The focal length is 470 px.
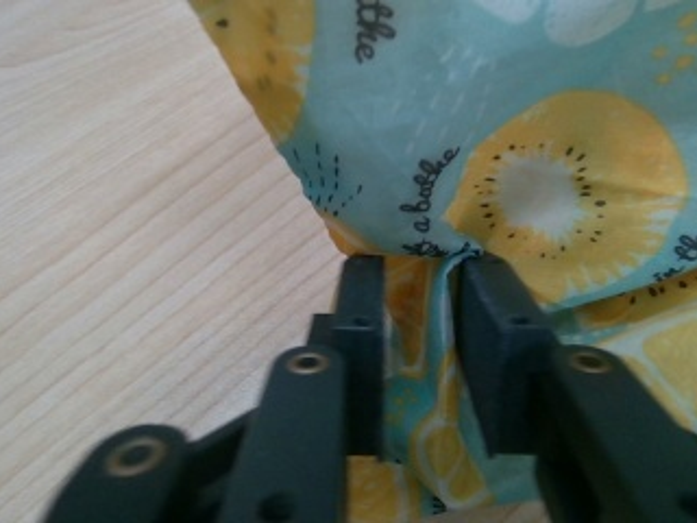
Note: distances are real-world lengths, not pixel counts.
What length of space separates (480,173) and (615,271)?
0.042m

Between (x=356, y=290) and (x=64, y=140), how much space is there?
0.497 feet

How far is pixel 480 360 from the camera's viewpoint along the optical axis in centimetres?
8.2

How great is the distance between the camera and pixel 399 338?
10.3cm

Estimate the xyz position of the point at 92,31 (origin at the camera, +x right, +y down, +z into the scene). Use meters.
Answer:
(-0.109, -0.098, 0.207)

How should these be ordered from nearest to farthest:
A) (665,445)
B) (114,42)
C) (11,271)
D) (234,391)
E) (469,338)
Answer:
(665,445), (469,338), (234,391), (11,271), (114,42)

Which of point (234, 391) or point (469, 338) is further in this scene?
point (234, 391)

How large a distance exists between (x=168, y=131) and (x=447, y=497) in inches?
5.94

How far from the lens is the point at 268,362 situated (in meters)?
0.132

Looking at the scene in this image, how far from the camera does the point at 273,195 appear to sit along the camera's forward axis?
156 millimetres

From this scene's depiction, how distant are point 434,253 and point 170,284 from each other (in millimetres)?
89

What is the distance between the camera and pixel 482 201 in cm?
10.7

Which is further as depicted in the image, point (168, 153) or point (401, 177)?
point (168, 153)

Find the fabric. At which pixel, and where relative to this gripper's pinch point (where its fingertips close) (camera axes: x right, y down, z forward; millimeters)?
(434,327), offset (2, 6, -16)

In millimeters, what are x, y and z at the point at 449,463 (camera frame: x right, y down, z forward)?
(20, 40, 93)

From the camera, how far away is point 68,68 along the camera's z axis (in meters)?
0.198

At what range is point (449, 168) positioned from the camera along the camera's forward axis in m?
0.100

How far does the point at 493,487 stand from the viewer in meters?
0.090
